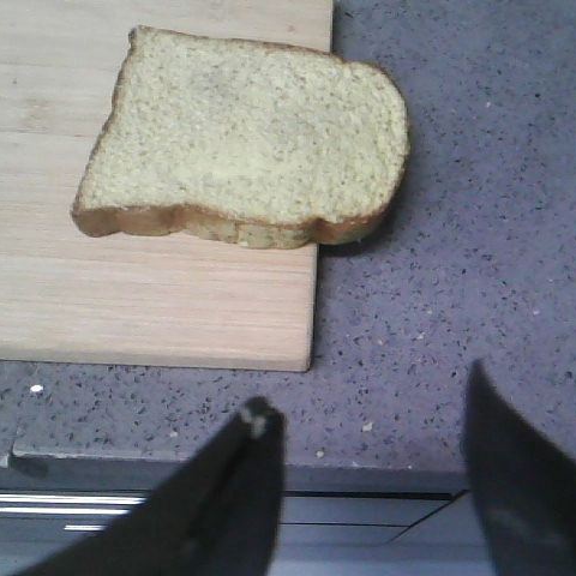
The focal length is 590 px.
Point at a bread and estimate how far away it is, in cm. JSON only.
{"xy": [257, 144], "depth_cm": 27.5}
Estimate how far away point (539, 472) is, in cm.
8.1
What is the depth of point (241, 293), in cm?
25.8
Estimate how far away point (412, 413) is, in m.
0.25
